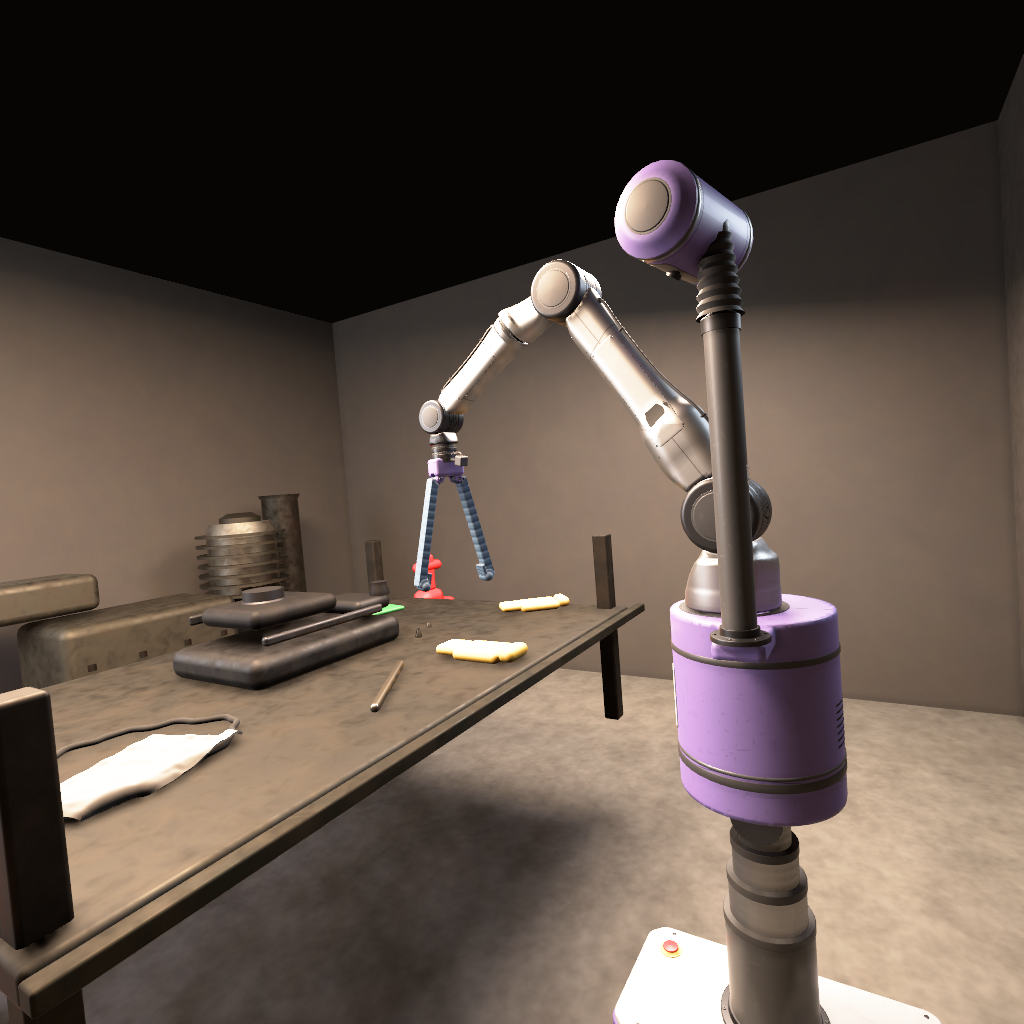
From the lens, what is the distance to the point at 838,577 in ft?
10.60

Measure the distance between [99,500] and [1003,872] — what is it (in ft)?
14.66

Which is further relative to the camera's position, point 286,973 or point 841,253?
point 841,253

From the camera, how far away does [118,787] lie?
1020mm

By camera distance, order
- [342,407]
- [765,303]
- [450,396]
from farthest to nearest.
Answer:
[342,407], [765,303], [450,396]

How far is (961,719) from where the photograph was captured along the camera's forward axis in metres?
2.88

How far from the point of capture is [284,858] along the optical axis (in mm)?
2170

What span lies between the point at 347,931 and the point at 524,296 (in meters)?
3.67

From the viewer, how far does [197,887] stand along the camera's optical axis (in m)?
0.76

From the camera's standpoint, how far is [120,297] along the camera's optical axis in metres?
3.63

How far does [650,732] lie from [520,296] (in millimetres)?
2943

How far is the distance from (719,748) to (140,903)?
88.2 centimetres

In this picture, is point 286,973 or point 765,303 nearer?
point 286,973

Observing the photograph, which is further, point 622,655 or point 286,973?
point 622,655

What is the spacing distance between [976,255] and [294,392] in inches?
174.15

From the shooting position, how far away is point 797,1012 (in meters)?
1.05

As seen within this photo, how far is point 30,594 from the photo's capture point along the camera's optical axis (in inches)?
104.93

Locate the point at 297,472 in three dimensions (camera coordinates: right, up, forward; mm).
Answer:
(-1722, 317, 4707)

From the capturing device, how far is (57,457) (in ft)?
10.87

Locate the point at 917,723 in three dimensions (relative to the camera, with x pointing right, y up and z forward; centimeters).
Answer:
(199.0, -103.8, 287.7)

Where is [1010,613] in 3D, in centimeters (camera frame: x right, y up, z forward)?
(243.2, -49.5, 286.0)

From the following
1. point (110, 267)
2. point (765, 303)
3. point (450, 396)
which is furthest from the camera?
point (110, 267)

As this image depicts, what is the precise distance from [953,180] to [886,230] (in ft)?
1.06
